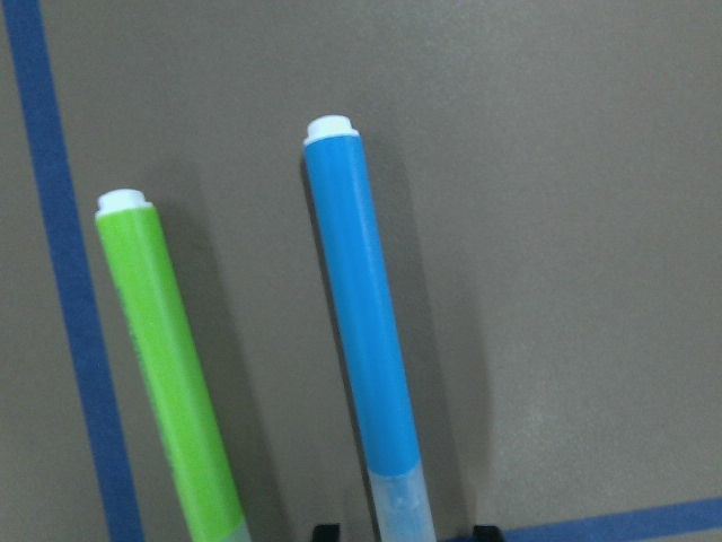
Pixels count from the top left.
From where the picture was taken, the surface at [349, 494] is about 6.2 inches away.
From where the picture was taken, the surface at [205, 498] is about 5.6 inches away.
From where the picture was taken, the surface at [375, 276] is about 5.6 inches away.
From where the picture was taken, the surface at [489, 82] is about 5.9 inches away.
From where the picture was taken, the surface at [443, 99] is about 5.9 inches away.
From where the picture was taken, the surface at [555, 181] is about 6.0 inches away.
